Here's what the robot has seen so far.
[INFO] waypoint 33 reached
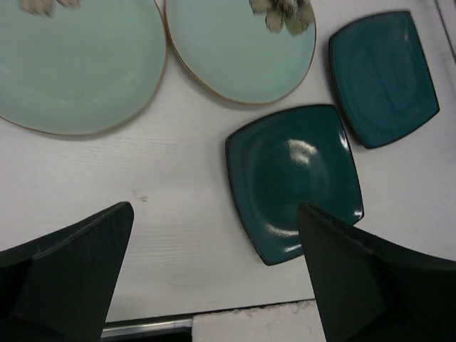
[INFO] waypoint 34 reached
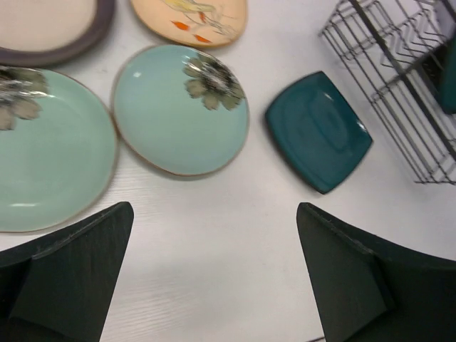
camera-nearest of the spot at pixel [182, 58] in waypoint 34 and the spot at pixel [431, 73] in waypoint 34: spot at pixel [182, 58] in waypoint 34
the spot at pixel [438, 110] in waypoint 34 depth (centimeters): 64.1
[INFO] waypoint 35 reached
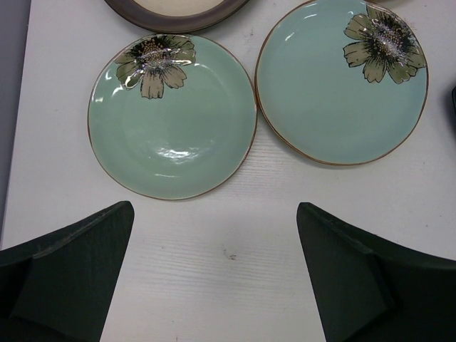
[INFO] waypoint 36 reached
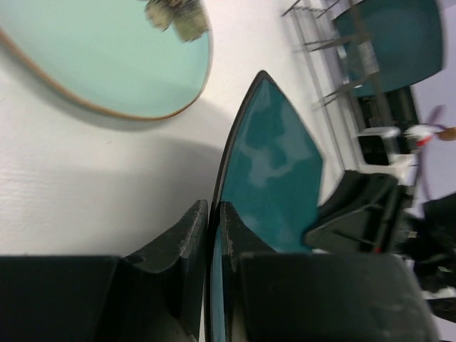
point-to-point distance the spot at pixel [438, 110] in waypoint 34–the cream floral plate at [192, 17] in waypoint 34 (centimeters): 59.3
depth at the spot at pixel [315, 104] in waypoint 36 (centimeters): 51.0
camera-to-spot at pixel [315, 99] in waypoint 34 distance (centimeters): 48.9
